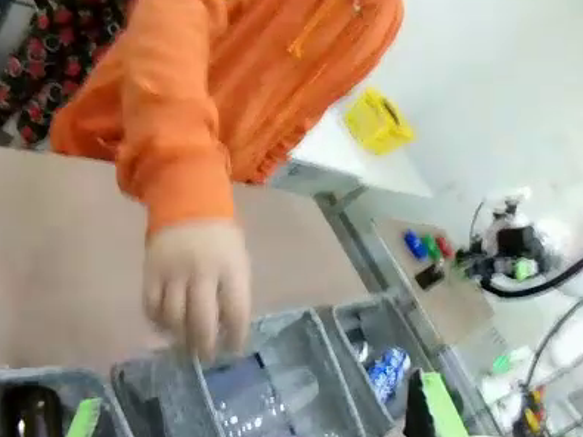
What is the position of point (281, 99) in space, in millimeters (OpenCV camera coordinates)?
(-16, -207, 920)

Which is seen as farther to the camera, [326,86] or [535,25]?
[535,25]

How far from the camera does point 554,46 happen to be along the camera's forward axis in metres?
3.19

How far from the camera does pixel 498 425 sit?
1.80 m

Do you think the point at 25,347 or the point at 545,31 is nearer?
the point at 25,347

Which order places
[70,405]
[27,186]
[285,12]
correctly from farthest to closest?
1. [285,12]
2. [27,186]
3. [70,405]

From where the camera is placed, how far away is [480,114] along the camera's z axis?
3.48 meters

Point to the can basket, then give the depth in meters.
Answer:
(359, 324), 1.045 meters

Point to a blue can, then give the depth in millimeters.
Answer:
(388, 371), 880 millimeters

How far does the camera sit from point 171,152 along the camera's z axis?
458mm

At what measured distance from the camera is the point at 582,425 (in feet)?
7.49

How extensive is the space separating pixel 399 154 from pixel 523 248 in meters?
2.11

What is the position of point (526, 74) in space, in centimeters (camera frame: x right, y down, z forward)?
(158.7, -97.6, 329.8)

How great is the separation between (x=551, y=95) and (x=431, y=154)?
948 mm

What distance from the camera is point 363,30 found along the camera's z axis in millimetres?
866

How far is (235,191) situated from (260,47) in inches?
11.45

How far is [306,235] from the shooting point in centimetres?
112.2

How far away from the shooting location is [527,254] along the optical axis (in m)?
0.79

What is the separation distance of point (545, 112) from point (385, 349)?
2.83 metres
